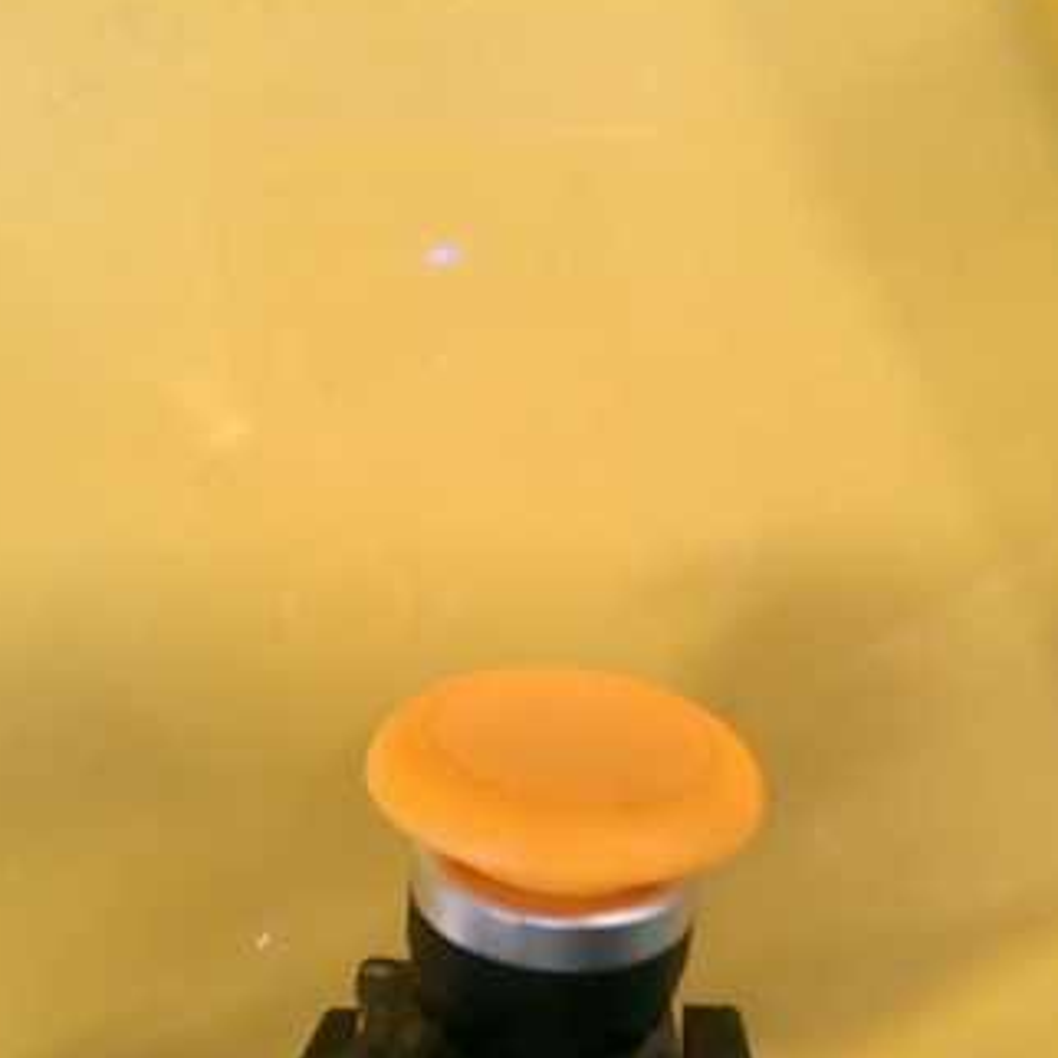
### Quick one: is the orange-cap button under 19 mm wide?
no

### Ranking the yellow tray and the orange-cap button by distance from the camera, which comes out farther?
the yellow tray

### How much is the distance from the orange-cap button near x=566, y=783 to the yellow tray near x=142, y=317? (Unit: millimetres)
about 81 mm

